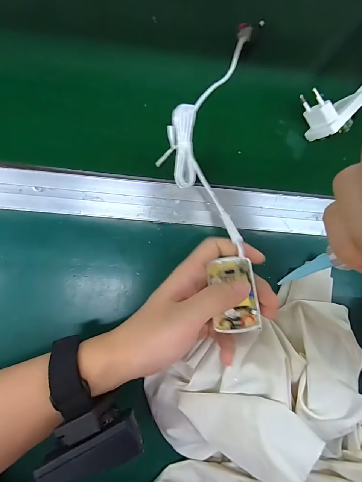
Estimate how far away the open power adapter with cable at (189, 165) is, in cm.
26.4
